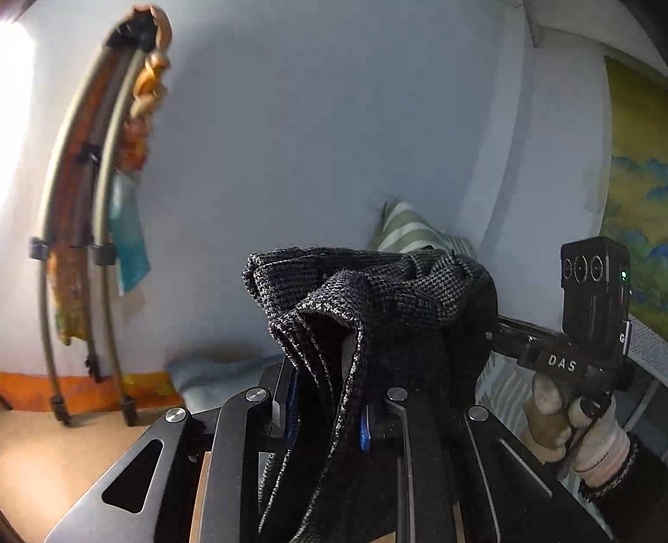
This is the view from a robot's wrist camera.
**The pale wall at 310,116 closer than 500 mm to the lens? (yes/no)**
Yes.

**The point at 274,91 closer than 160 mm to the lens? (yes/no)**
No.

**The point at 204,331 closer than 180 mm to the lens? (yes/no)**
No.

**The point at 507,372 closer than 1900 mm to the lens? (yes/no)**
Yes.

